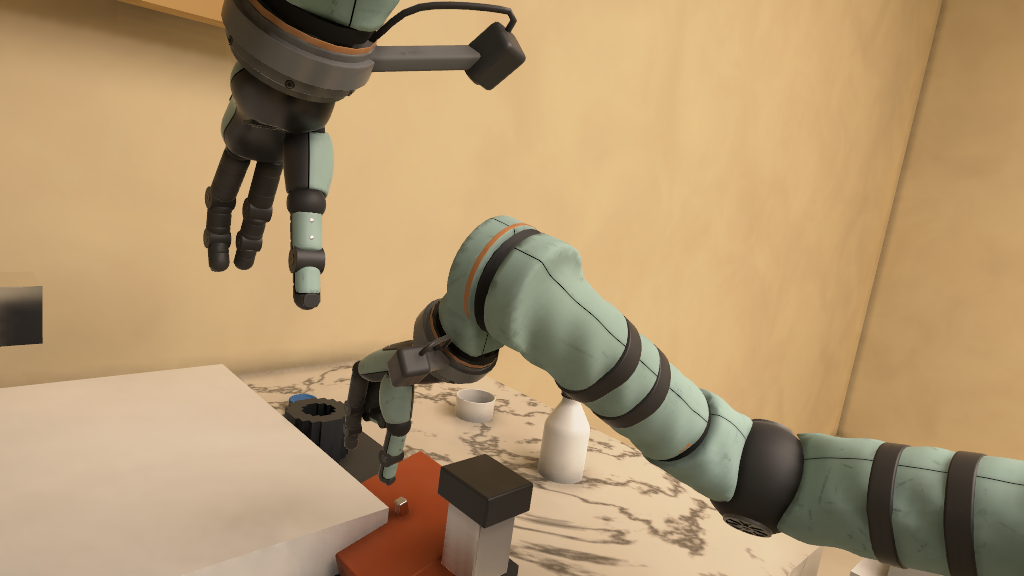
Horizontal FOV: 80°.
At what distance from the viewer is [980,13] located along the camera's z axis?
323.3 centimetres

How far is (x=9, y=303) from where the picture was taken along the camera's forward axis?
1.637ft

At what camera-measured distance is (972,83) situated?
10.714 ft

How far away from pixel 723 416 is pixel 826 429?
12.024ft

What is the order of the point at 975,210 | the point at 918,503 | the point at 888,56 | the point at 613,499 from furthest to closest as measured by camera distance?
the point at 975,210, the point at 888,56, the point at 613,499, the point at 918,503

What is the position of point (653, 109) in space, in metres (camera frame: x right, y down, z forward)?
(0.409, -0.516, 1.770)

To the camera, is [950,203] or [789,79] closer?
[789,79]

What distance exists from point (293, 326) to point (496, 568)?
780mm

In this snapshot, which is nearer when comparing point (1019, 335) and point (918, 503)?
point (918, 503)

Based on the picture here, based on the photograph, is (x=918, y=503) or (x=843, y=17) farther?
(x=843, y=17)

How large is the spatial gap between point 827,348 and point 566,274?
339.2 centimetres

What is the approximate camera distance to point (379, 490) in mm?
608

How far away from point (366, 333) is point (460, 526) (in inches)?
32.46

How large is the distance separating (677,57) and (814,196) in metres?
1.300

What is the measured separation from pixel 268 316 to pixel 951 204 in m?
3.651

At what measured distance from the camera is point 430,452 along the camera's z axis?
90.1 cm

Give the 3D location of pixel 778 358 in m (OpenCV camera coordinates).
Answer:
(1.245, 0.329, 2.863)

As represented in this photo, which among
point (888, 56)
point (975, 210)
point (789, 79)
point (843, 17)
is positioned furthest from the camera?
point (975, 210)

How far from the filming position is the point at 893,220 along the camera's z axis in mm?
3547

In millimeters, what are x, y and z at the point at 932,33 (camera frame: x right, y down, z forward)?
(2305, -1395, 3359)

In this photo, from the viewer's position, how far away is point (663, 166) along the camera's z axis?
6.131ft

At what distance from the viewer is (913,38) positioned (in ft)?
10.382

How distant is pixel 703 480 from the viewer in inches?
18.74
